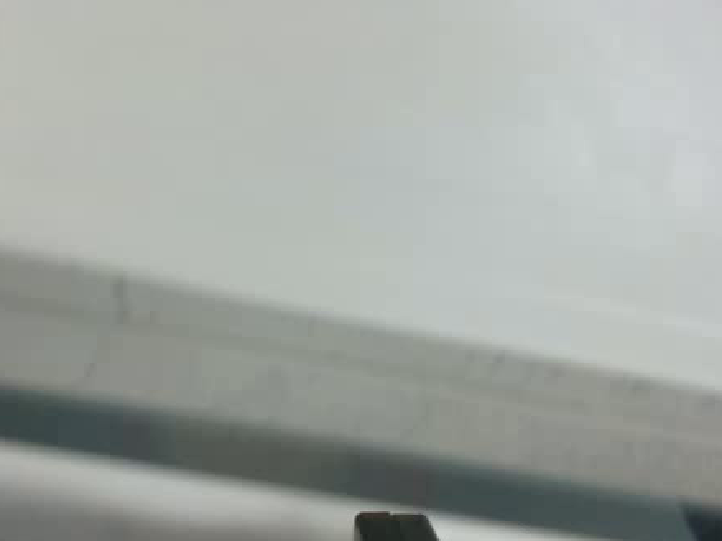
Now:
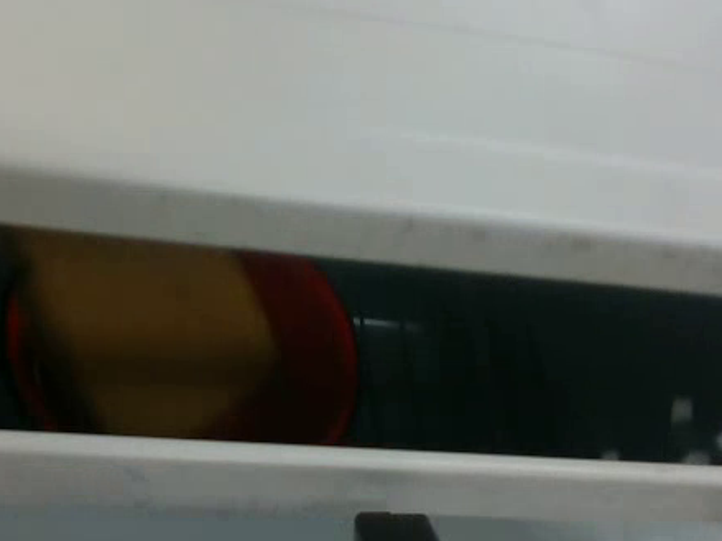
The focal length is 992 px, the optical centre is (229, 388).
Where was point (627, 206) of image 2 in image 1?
[679, 359]
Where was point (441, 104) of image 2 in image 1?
[531, 267]
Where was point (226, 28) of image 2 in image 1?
[364, 198]
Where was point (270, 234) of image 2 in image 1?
[390, 357]
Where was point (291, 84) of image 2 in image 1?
[413, 244]
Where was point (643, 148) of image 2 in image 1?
[694, 315]
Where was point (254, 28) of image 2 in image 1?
[385, 199]
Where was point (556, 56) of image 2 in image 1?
[625, 236]
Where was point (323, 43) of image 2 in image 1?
[439, 214]
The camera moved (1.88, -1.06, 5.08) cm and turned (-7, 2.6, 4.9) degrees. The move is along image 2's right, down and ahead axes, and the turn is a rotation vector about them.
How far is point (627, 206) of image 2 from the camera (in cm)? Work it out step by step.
Match in image 1: (679, 359)
Lens distortion: small
Without the rotation = (679, 359) rotated by (7, -2.6, -4.9) degrees = (622, 202)
Parallax in x = 622 - 627 = -5 px, too small to triangulate
Estimated depth ≈ 21.0 cm
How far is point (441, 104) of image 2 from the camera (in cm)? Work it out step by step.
Match in image 1: (531, 267)
Lens distortion: small
Without the rotation = (531, 267) rotated by (7, -2.6, -4.9) degrees = (472, 120)
Parallax in x = 472 - 441 = 31 px
Pixels from centre = 472 - 229 = 243 px
Depth = (focal length · move right - pixels from centre · move ahead) / parallax = (992 · 1.88 - 243 · 5.08) / 31 = (1864.96 - 1234.44) / 31 = 630.52 / 31 = 20.3 cm
